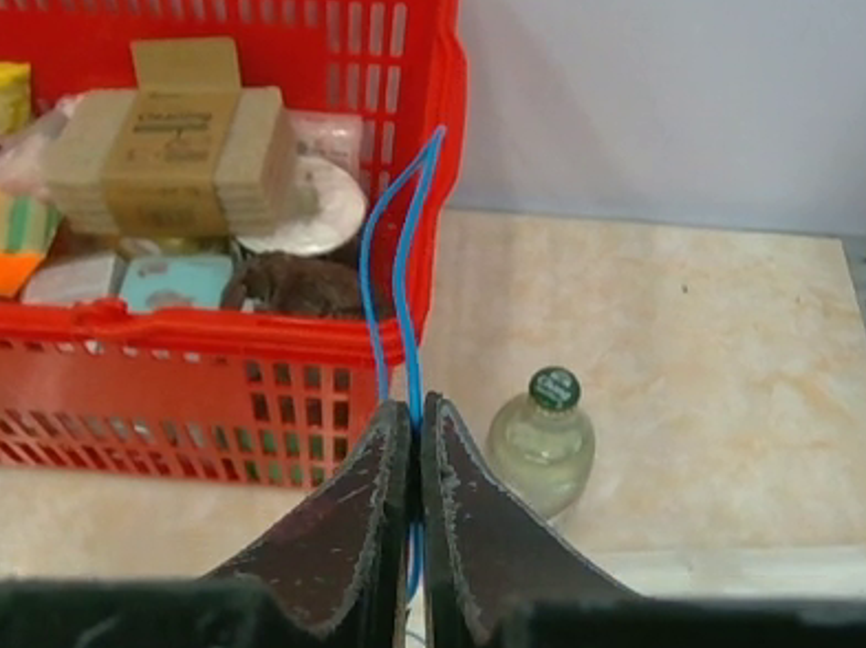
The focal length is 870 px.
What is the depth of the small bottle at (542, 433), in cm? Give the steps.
Physical span ≈ 6.2 cm
Edge pixels: (511, 402), (587, 478)
Apparent span = √((587 − 511)² + (478 − 402)²) = 107 px
Distance from the camera = focal length × physical span / apparent span = 870 × 6.2 / 107 = 50.4 cm
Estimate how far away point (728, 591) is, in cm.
50.8
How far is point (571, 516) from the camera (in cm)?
59.5
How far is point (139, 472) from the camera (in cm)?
58.1
